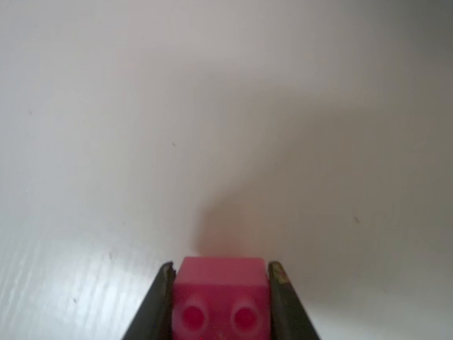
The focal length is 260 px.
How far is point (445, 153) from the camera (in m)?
0.114
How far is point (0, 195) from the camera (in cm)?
11.2
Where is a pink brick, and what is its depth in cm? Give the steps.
Position in the image: (221, 287)
Opposite edges: (172, 314), (269, 314)
Span in the image = 269 - 172 = 97 px
True span ≈ 2.7 cm
Depth = focal length · true span / span in the image = 260 · 2.7 / 97 = 7.2 cm
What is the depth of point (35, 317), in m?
0.111
